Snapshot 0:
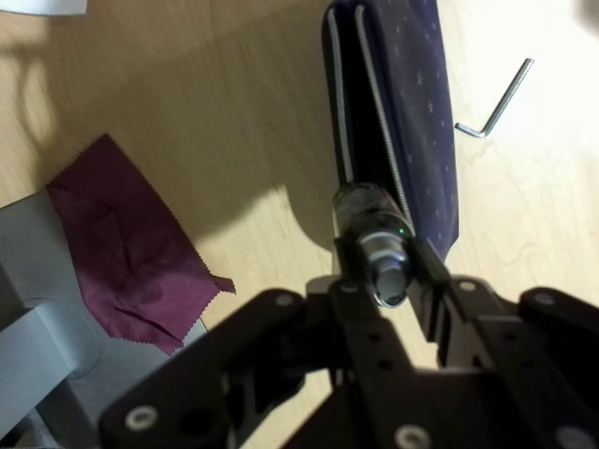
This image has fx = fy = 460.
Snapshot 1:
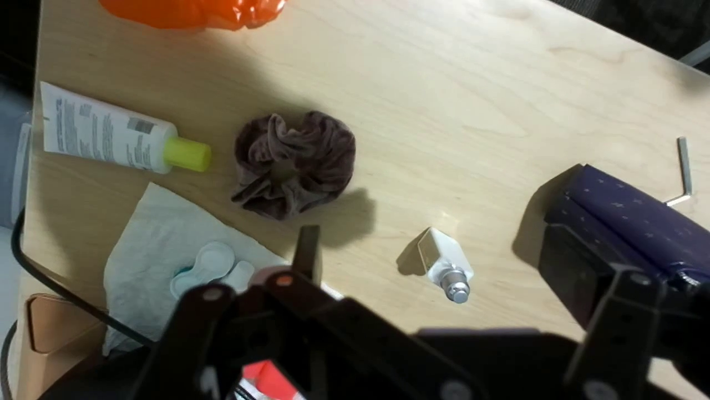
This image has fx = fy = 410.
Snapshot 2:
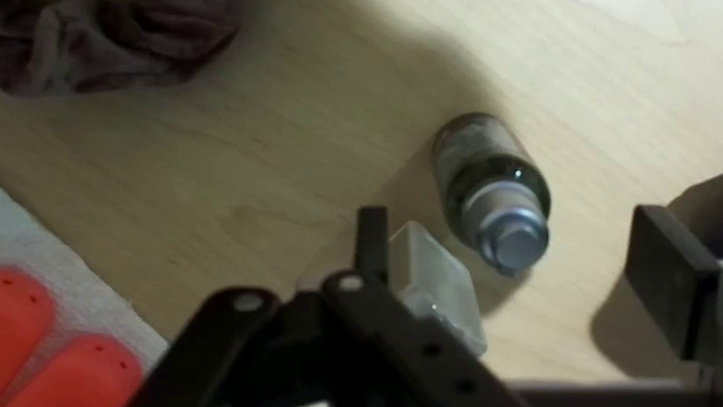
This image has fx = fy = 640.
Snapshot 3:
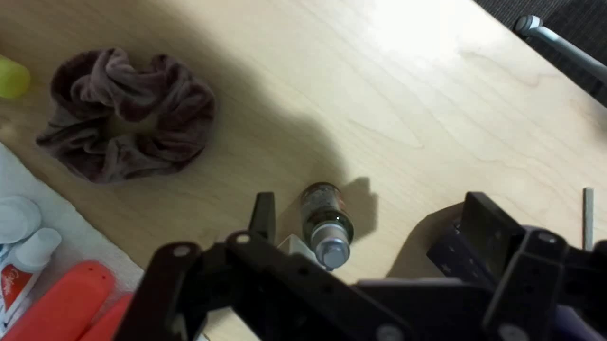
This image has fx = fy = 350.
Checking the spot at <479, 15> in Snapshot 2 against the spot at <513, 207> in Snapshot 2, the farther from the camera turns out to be the spot at <479, 15> in Snapshot 2.
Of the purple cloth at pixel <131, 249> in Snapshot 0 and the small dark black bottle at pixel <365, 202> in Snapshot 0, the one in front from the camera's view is the small dark black bottle.
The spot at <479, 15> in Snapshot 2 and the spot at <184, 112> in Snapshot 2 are 4.1 inches apart.
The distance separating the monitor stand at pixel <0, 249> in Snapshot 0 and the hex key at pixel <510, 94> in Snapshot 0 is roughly 16.5 inches.
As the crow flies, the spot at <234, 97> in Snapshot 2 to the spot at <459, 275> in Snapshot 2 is 3.8 inches.
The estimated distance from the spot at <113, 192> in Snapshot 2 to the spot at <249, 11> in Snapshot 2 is 3.2 inches.
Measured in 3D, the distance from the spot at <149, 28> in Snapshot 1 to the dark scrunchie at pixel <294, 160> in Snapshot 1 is 5.4 inches.
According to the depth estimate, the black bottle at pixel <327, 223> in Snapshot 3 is 7.4 inches from the camera.
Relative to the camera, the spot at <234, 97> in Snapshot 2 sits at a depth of 8.6 inches.
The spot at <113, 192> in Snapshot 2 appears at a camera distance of 9.1 inches.
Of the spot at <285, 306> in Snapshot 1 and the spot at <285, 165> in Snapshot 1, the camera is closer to the spot at <285, 306> in Snapshot 1.
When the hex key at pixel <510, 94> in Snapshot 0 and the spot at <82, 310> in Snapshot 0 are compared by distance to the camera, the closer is the hex key at pixel <510, 94> in Snapshot 0.
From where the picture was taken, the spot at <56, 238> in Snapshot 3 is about 9.4 inches away.
